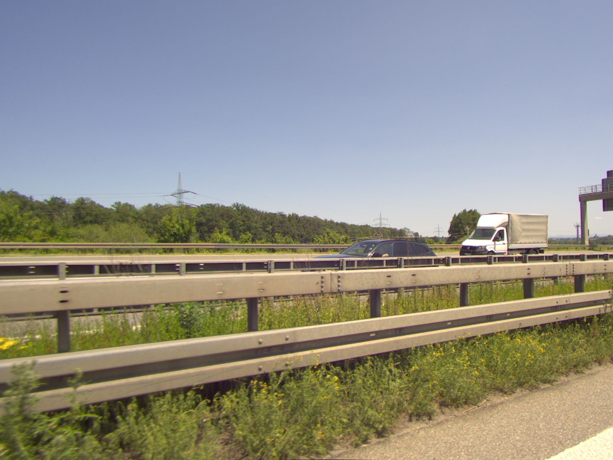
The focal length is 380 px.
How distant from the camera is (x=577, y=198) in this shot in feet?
166

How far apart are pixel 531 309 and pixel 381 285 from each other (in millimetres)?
2324

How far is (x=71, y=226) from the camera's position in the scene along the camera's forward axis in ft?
91.4

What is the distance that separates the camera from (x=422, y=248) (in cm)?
1249

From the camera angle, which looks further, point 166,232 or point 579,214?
point 579,214

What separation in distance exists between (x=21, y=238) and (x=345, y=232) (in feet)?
83.2

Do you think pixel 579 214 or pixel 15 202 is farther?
pixel 579 214

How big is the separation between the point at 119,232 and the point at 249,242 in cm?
899

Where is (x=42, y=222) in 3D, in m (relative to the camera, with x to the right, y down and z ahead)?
(-17.56, -0.49, 26.43)

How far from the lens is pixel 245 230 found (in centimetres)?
3218

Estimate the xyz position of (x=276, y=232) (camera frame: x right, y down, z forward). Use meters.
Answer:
(-2.70, 0.21, 34.41)

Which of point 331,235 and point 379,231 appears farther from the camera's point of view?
point 379,231

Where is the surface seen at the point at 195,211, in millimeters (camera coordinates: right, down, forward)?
(-8405, -1387, 29254)

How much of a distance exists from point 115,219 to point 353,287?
3058cm

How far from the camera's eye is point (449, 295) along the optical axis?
236 inches

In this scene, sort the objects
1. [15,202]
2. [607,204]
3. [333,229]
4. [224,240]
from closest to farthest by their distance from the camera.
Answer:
[15,202], [224,240], [333,229], [607,204]

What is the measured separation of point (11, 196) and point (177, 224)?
9.91 m

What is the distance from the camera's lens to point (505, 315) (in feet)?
14.3

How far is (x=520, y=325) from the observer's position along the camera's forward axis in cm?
432

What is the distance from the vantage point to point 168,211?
29372 millimetres

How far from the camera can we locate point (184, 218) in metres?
29.0

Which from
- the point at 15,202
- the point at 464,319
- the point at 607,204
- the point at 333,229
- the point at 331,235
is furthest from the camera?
the point at 607,204

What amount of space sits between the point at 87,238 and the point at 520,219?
1182 inches
